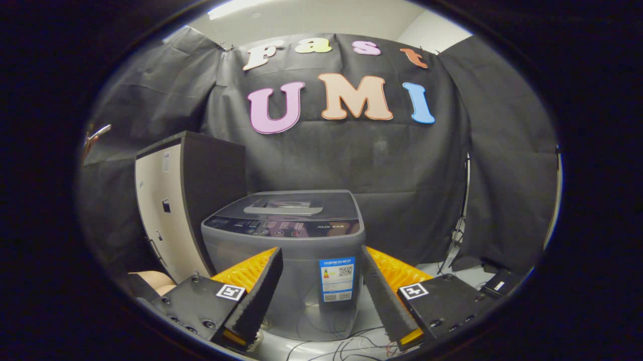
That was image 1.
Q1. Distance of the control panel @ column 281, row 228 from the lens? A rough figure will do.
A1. 292 millimeters.

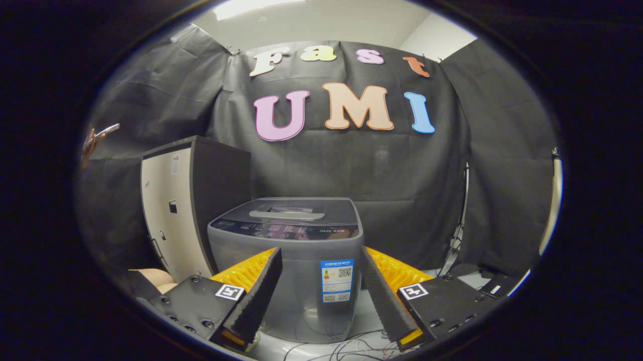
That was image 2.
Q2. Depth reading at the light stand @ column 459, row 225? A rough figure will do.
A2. 801 millimeters.

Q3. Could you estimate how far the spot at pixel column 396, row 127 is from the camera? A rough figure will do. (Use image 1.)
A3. It's about 660 millimeters away.

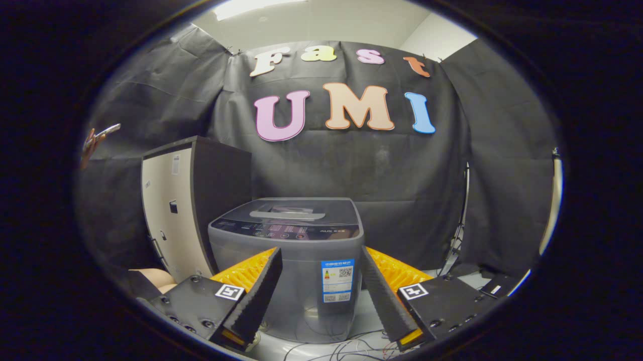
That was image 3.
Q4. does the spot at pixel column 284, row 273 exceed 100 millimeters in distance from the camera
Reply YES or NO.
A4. YES

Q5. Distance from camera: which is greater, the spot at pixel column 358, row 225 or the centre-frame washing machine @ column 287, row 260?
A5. The spot at pixel column 358, row 225, I'd say.

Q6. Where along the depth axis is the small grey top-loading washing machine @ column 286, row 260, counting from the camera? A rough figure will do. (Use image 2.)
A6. It's 272 millimeters away.

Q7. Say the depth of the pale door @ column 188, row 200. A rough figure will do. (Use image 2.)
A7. Roughly 280 millimeters.

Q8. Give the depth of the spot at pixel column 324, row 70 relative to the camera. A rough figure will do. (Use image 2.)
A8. Approximately 669 millimeters.

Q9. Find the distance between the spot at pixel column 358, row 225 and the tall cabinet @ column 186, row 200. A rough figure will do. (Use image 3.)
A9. Estimated: 406 millimeters.

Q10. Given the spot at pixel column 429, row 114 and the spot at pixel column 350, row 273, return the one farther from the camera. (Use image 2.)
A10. The spot at pixel column 429, row 114 is farther.

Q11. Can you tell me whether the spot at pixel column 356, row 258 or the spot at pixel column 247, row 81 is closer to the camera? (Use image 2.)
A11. The spot at pixel column 356, row 258 is nearer the lens.

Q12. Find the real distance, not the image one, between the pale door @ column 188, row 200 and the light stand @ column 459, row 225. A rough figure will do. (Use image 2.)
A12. Roughly 1350 millimeters.

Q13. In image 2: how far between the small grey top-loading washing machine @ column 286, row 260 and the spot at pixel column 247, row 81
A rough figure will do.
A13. I'd say 1063 millimeters.

